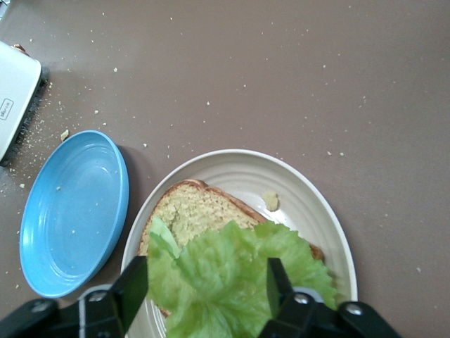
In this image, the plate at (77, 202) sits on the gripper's left.
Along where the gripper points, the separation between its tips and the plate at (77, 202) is 19.4 cm.
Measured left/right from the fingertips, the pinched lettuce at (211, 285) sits 0.2 cm to the right.
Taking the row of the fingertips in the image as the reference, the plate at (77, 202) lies above it.
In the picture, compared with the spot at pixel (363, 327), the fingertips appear higher.
